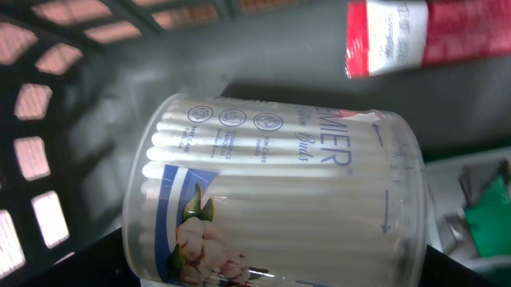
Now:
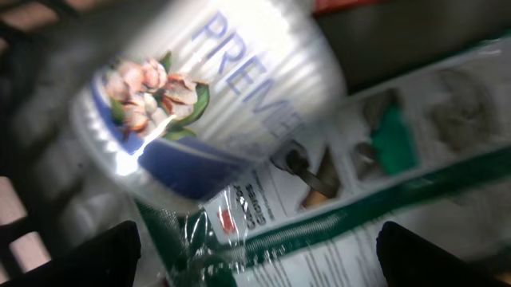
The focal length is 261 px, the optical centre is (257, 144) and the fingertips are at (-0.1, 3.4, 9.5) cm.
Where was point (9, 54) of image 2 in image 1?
[80, 64]
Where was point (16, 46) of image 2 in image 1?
[88, 57]
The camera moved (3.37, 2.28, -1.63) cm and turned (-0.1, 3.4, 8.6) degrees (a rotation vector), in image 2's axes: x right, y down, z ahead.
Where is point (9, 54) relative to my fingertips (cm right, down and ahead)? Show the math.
Same point in image 1: (80, 64)
Lens distortion: small
Without the rotation = (80, 64) rotated by (0.1, -3.4, -8.6) degrees = (46, 90)
Shift in x = 46 − 9 = 37 px
Pixels from centre = 46 − 257 = -211 px
Depth = (focal length × move right − pixels from centre × move ahead) ÷ shift = (261 × 3.37 − (-211) × (-1.63)) ÷ 37 = (879.57 − 343.93) ÷ 37 = 535.64 ÷ 37 = 14.5 cm
Right of the camera ≈ -14.0 cm
Down from the camera ≈ -5.1 cm
From the fingertips = (right, down, depth) − fingertips = (-14.0, -5.1, 14.5) − (-0.1, 3.4, 9.5) = (-13.9, -8.5, 5.0) cm
Is that point where the fingertips would close? no
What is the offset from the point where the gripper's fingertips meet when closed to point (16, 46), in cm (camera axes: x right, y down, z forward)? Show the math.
Same point in image 1: (88, 57)
Lens distortion: small
Without the rotation = (88, 57) rotated by (0.1, -3.4, -8.6) degrees = (53, 81)
Shift in x = 53 − 16 = 37 px
Pixels from centre = 53 − 257 = -204 px
Depth = (focal length × move right − pixels from centre × move ahead) ÷ shift = (261 × 3.37 − (-204) × (-1.63)) ÷ 37 = (879.57 − 332.52) ÷ 37 = 547.05 ÷ 37 = 14.8 cm
Right of the camera ≈ -13.9 cm
Down from the camera ≈ -5.6 cm
From the fingertips = (right, down, depth) − fingertips = (-13.9, -5.6, 14.8) − (-0.1, 3.4, 9.5) = (-13.8, -9.0, 5.3) cm
Is that point where the fingertips would close? no
